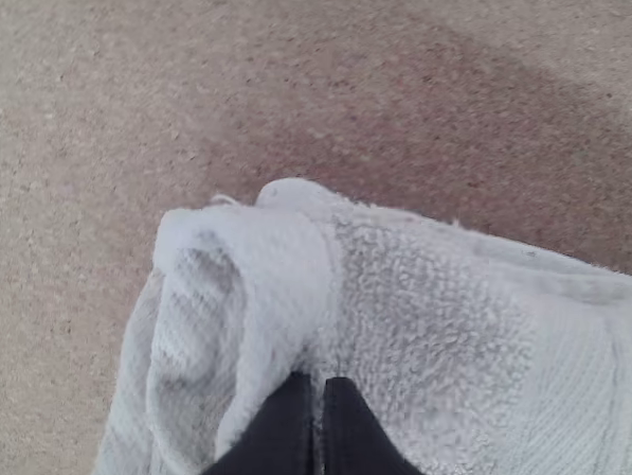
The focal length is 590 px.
est. distance the surface at (461, 410) to the surface at (621, 10)	0.11 metres
lens-to-towel at pixel (436, 339) distance	0.12 metres
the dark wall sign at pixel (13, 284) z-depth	Not found
the surface at (364, 270) camera range	0.12 metres
